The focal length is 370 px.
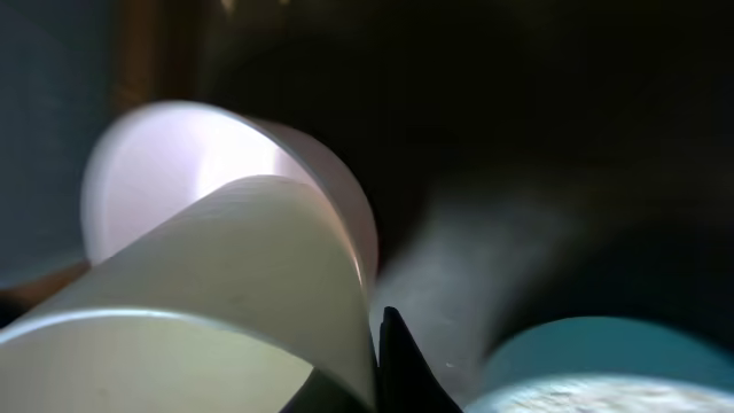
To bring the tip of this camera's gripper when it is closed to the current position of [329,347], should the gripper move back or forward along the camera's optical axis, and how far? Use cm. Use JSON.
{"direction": "back", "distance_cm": 2.4}

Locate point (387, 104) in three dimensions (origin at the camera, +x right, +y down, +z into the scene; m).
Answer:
(0.009, -0.038, 0.142)

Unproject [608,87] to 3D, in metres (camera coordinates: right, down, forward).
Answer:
(0.077, -0.037, 0.116)

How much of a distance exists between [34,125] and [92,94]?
0.03m

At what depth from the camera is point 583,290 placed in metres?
0.14

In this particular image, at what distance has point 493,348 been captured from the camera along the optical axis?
0.16m

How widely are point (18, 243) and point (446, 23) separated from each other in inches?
8.78

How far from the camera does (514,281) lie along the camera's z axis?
0.14 meters

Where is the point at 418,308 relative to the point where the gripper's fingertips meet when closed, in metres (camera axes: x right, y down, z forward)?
(0.024, 0.010, 0.068)

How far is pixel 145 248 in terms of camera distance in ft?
0.27

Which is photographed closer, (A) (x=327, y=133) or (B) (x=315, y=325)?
(B) (x=315, y=325)

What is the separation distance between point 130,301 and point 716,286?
6.57 inches

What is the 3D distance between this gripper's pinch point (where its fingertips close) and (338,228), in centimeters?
4.6

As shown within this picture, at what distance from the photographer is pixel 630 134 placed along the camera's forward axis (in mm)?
117

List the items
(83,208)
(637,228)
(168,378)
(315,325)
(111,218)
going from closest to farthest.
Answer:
(315,325) → (168,378) → (637,228) → (111,218) → (83,208)

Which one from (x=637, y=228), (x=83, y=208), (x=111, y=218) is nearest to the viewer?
(x=637, y=228)

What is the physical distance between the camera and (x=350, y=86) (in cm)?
14.5

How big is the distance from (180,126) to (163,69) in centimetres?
6.1

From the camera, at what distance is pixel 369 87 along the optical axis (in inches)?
5.60

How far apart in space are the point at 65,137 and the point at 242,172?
0.10m

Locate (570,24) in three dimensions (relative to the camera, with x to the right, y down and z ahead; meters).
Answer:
(0.064, -0.056, 0.115)

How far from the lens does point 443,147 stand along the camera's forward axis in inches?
5.48

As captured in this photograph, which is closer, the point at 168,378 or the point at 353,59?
the point at 168,378

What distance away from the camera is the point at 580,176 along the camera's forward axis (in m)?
0.13

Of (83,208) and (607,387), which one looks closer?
(607,387)

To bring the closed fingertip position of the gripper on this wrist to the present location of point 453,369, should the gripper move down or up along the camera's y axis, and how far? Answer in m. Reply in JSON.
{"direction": "down", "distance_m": 0.039}

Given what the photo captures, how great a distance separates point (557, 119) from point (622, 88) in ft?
0.06
